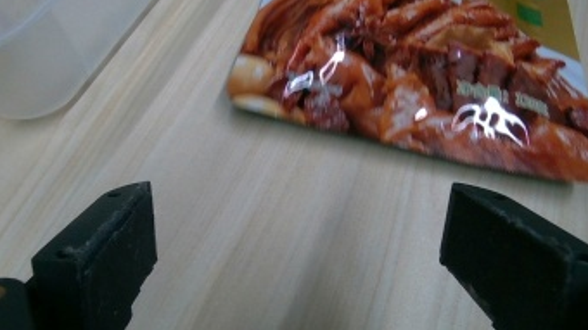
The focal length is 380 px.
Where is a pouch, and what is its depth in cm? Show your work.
Position in the image: (417, 66)
Edge pixels: (229, 77), (583, 77)
Apparent size = 583 - 229 = 354 px
True size ≈ 16.3 cm
Depth = focal length · true size / apparent size = 380 · 16.3 / 354 = 17.5 cm
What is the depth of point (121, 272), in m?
0.076
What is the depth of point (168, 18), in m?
0.189
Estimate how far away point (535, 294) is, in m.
0.069
